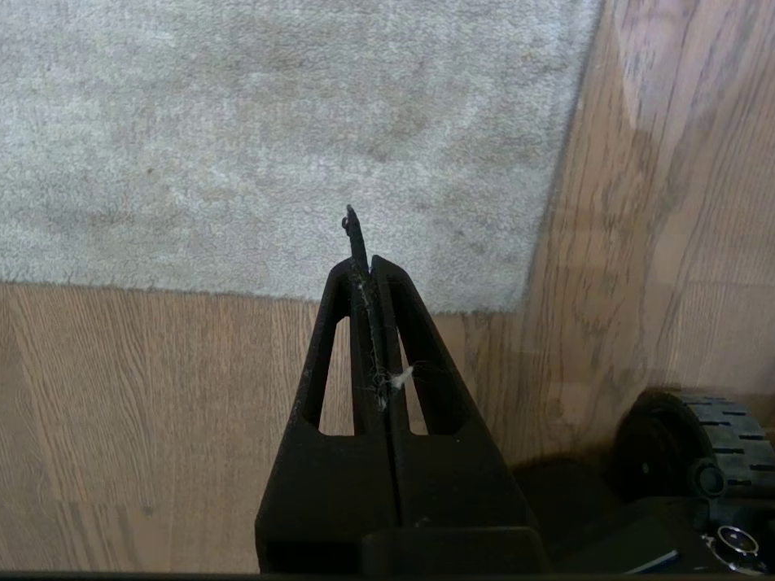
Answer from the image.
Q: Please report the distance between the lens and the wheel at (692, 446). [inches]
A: It's 17.3 inches away.
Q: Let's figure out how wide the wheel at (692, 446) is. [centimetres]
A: Roughly 8.8 centimetres.
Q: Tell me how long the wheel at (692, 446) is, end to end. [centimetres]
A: Around 13.7 centimetres long.
